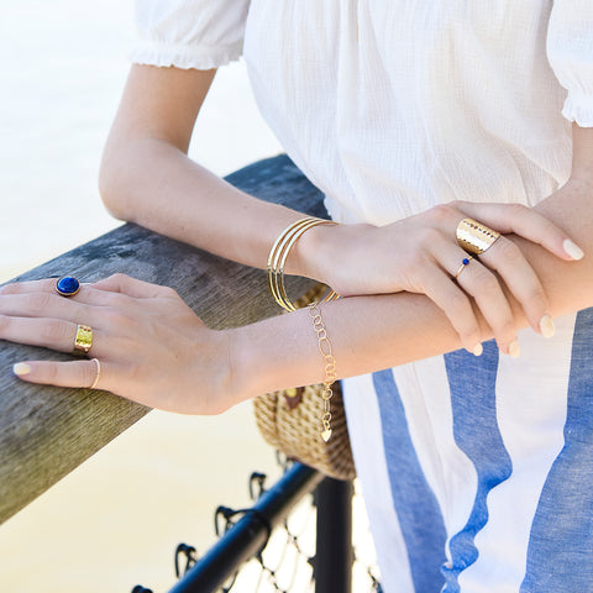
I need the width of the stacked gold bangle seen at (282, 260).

Roughly 5 centimetres.

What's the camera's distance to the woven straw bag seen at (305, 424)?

92 centimetres from the camera.

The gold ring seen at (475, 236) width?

roughly 2 centimetres

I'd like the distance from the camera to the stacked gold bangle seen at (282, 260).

I'd estimate 76 centimetres.

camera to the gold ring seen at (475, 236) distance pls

It's about 69 centimetres away.

